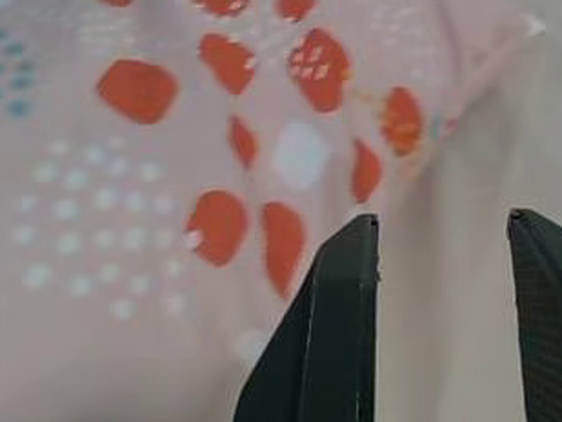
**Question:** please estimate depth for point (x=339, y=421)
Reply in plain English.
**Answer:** Around 0.072 m.

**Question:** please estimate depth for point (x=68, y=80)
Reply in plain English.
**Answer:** Around 0.266 m.

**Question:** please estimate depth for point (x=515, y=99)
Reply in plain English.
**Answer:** Around 0.487 m.

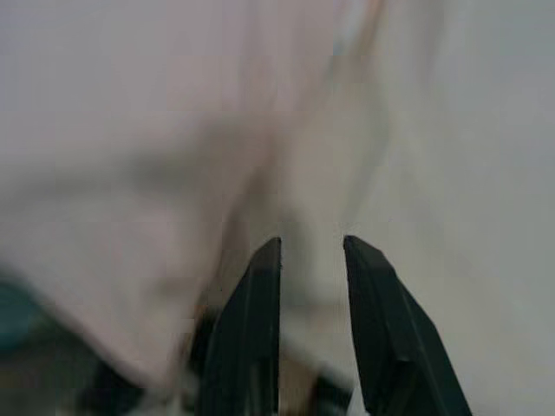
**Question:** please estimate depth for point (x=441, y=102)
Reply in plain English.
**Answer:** Around 0.250 m.

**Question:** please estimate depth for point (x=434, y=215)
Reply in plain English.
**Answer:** Around 0.222 m.

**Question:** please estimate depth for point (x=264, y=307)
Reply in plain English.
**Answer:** Around 0.076 m.

